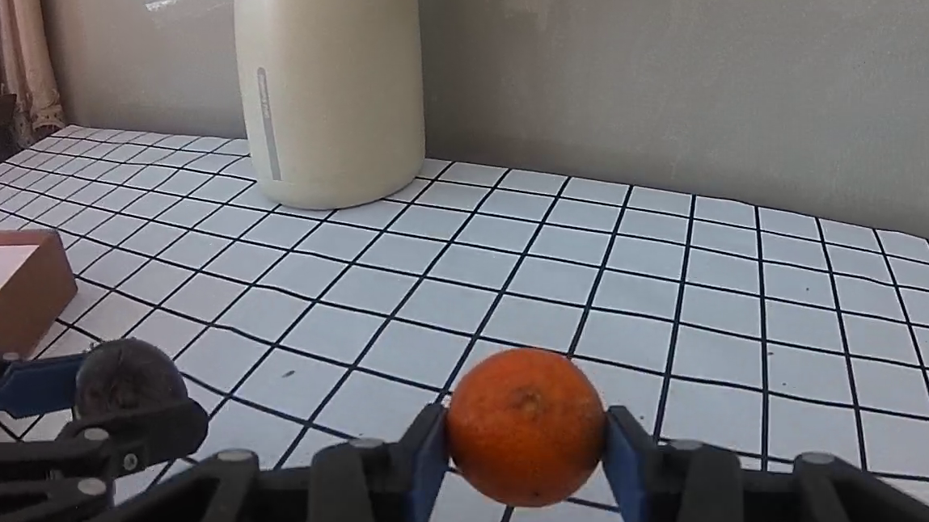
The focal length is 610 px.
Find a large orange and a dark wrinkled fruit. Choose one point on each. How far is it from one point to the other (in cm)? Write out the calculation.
Large orange: at (525, 414), depth ≈ 11.9 cm
Dark wrinkled fruit: at (121, 375), depth ≈ 15.9 cm
Gap in the image plane ≈ 12.9 cm
Depth gap = 15.9 - 11.9 = 4.0 cm
Total distance = √(gap in the image plane² + depth gap²) = √(12.9² + 4.0²) = 13.5 cm
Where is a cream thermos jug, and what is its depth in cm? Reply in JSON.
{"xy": [328, 28], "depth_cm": 33.5}
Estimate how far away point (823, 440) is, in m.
0.235
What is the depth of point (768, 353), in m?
0.284
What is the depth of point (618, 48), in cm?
41.4
